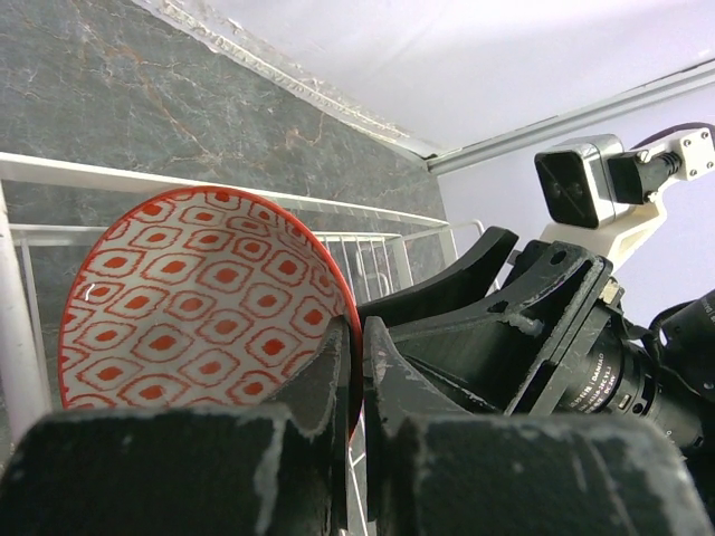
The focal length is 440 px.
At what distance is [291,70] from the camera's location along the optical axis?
1.337 feet

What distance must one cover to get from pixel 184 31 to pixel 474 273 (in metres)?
0.277

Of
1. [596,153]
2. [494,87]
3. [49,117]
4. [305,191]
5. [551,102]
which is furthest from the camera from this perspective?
[551,102]

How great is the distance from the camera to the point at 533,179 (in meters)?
0.828

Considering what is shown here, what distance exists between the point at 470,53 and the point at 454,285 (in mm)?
343

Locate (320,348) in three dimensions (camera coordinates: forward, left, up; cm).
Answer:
(11.0, 1.1, -2.1)

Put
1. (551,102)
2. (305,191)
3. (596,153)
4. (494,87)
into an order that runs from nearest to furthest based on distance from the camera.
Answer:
(596,153)
(305,191)
(494,87)
(551,102)

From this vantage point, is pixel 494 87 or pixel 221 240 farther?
pixel 494 87

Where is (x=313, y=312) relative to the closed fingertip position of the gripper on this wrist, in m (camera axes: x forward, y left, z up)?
(0.016, 0.017, 0.002)

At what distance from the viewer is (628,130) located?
756mm

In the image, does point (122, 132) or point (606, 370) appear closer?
point (606, 370)

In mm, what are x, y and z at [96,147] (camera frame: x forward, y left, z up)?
(241, 149, 67)

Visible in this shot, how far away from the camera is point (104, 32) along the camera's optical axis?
0.261 m

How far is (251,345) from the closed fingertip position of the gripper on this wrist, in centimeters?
4.8

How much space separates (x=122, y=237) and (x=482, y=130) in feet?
2.357

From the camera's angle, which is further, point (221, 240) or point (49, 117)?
point (49, 117)

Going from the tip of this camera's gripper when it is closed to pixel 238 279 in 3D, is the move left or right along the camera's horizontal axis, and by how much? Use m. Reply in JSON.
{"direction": "left", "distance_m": 0.047}

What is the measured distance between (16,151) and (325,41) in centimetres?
26.8

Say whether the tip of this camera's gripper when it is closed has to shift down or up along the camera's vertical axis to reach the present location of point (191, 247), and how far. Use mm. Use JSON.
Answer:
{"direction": "up", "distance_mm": 27}

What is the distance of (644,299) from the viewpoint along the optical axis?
75.2cm

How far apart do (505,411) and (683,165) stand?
0.136 metres

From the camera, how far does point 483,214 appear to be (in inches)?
34.23

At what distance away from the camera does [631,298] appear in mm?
760

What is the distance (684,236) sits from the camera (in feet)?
2.373

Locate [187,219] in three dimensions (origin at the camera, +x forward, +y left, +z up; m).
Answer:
(0.158, 0.064, 0.017)

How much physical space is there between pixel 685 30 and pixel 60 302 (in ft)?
2.344

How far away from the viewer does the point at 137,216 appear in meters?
0.153
